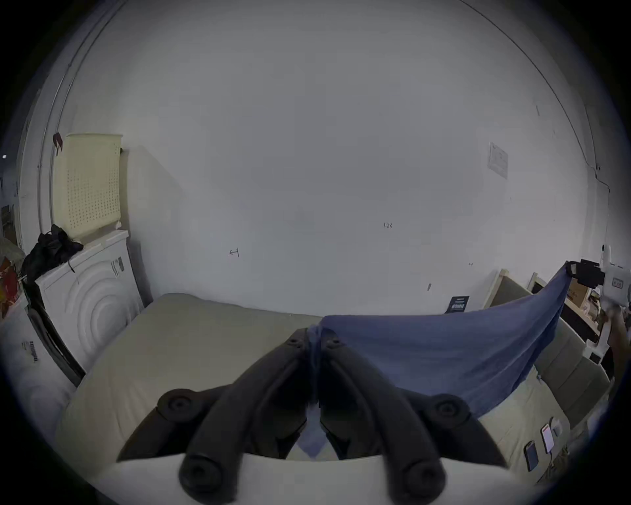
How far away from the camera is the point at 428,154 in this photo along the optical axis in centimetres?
63.1

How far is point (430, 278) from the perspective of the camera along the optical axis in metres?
0.847

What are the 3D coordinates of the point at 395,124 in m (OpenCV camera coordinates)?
(0.321, -0.519, 0.588)

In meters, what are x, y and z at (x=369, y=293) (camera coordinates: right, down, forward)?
(0.259, 0.190, 0.857)

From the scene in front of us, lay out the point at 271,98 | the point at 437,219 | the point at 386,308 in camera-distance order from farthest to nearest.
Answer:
the point at 386,308 → the point at 437,219 → the point at 271,98

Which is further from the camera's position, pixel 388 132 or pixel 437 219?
pixel 437 219

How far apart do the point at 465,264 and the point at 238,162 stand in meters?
1.232

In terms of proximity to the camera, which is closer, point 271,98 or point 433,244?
point 271,98

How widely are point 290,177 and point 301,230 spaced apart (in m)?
0.217

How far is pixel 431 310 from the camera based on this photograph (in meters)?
0.924

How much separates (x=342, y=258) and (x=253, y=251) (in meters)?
0.384

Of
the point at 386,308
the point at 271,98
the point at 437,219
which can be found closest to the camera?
the point at 271,98

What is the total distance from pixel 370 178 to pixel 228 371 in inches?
34.09

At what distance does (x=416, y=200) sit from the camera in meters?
0.705

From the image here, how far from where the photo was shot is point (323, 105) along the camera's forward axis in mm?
561

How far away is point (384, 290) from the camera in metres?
0.856

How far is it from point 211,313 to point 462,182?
1338 millimetres

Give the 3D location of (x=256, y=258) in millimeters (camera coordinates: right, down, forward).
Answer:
(-255, 22, 777)

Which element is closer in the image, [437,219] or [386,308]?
[437,219]

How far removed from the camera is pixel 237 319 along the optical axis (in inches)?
29.66

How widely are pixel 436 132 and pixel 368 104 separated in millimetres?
328

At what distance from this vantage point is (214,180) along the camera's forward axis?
0.649 m

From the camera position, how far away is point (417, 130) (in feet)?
1.952
